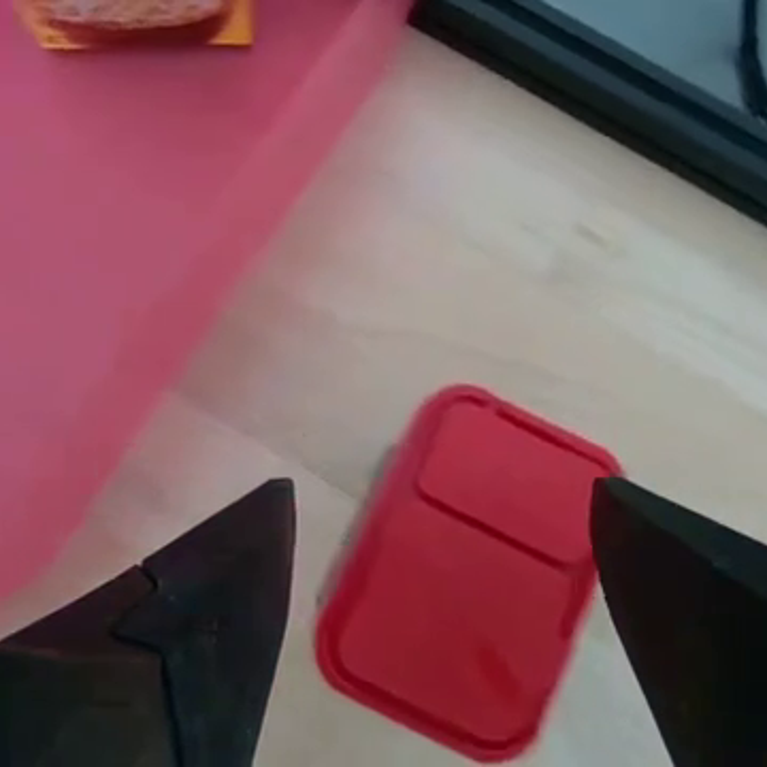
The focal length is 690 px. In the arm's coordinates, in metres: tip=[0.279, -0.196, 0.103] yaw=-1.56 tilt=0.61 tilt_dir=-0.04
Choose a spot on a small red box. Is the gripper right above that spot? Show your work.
Small red box: at (448, 621)
Where the gripper would land: (425, 514)
Offset right in the image ≈ 0.004 m
Offset up in the image ≈ -0.020 m
Image right, in the arm's axes = (cos(yaw), sin(yaw)) = (cos(-1.56), sin(-1.56)) = (0.011, -1.000)
Image up, in the arm's axes = (-sin(yaw), cos(yaw)) = (1.000, 0.011)
Move = offset right · image right + offset up · image up = 0.004 · (0.011, -1.000) + (-0.020) · (1.000, 0.011) = (-0.020, -0.004) m
Goal = tip + move = (0.279, -0.196) + (-0.020, -0.004) = (0.259, -0.200) m
Distance to move = √((-0.020)² + (-0.004)²) = 0.02040 m
Lined up (within 0.02 m)? 0.02040 ≥ 0.02, so no
